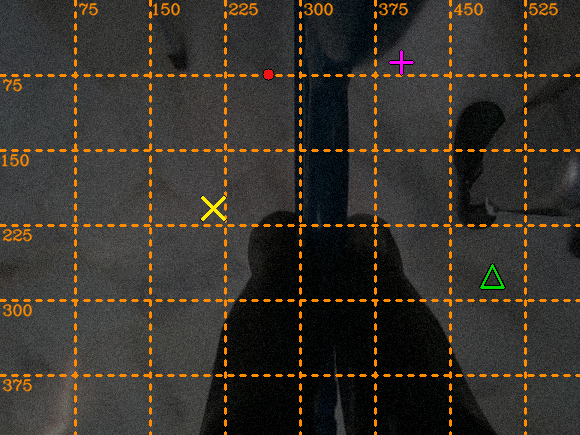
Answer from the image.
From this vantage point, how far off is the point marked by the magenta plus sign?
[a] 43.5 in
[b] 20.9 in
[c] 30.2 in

b

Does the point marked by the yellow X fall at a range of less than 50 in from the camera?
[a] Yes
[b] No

a

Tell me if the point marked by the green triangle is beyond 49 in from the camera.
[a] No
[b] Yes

a

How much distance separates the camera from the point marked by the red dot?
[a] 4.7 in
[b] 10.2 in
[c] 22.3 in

c

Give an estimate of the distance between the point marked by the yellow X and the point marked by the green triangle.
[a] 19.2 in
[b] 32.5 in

a

